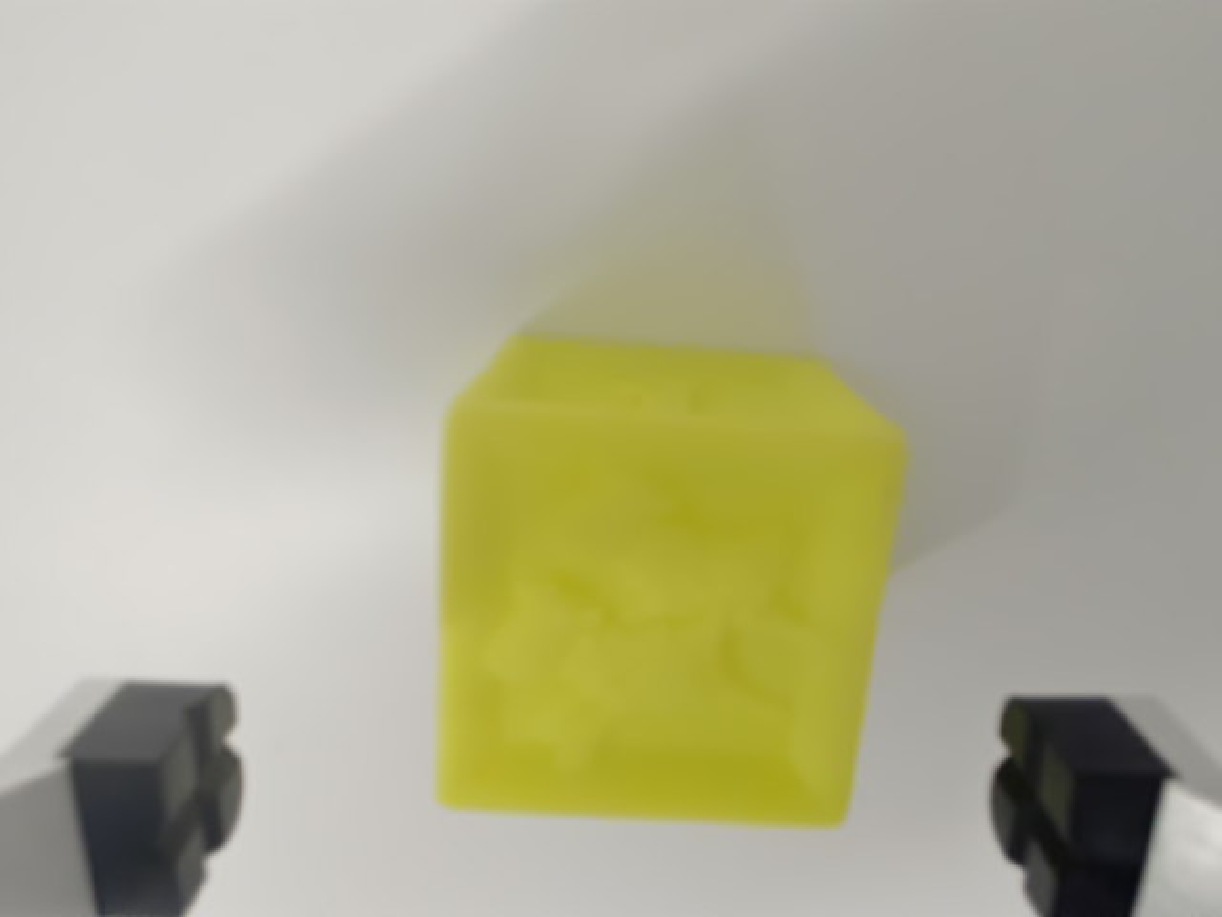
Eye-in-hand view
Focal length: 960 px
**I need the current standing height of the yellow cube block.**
Its top is 5.5 cm up.

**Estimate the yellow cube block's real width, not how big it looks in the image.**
That'd be about 5.1 cm.

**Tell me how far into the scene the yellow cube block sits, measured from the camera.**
Estimated at 11.3 cm.

